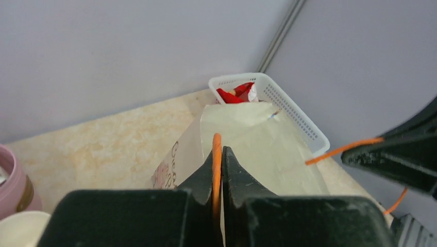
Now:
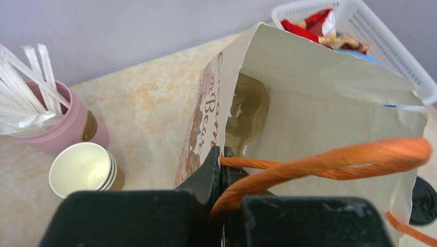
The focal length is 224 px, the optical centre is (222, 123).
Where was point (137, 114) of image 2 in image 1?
[79, 176]
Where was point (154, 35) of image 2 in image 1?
[100, 96]
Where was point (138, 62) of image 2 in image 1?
[78, 121]
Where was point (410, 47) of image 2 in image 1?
[305, 111]
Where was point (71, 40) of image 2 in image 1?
[5, 99]
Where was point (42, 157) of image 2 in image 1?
out of view
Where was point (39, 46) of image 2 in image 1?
out of view
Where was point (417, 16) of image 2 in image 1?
[305, 91]
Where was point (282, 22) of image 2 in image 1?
[217, 90]
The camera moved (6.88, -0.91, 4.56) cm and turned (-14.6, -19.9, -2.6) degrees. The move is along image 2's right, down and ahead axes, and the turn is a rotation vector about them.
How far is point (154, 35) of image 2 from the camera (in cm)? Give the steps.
In image 1: (100, 96)
Lens distortion: small
With the camera's turn undone = (100, 96) rotated by (14.6, 19.9, 2.6) degrees = (186, 38)
Disparity in x = 186 − 154 = 32 px
Pixels from centre = 186 − 222 = -36 px
Depth = (focal length × move right − pixels from centre × move ahead) ÷ disparity = (224 × 6.88 − (-36) × 4.56) ÷ 32 = (1541.12 − (-164.16)) ÷ 32 = 1705.28 ÷ 32 = 53.3 cm
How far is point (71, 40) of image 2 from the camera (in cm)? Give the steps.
In image 1: (5, 99)
Lens distortion: small
With the camera's turn undone = (5, 99) rotated by (14.6, 19.9, 2.6) degrees = (116, 43)
Disparity in x = 116 − 71 = 45 px
Pixels from centre = 116 − 222 = -106 px
Depth = (focal length × move right − pixels from centre × move ahead) ÷ disparity = (224 × 6.88 − (-106) × 4.56) ÷ 45 = (1541.12 − (-483.36)) ÷ 45 = 2024.48 ÷ 45 = 45.0 cm
